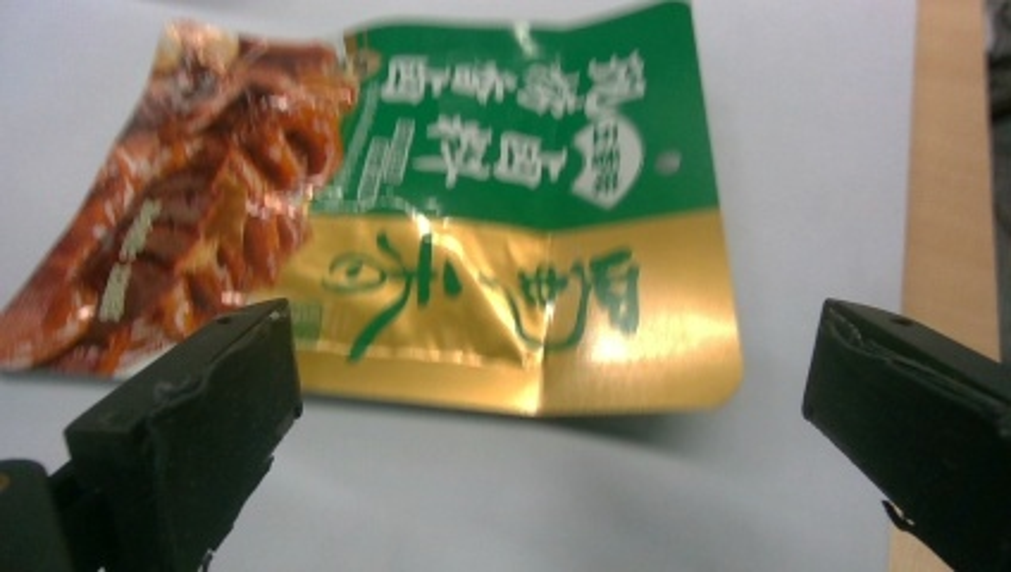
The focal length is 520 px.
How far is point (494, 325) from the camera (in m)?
0.155
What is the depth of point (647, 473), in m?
0.144
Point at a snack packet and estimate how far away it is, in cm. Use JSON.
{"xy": [478, 215], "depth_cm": 17.0}
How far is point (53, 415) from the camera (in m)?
0.159
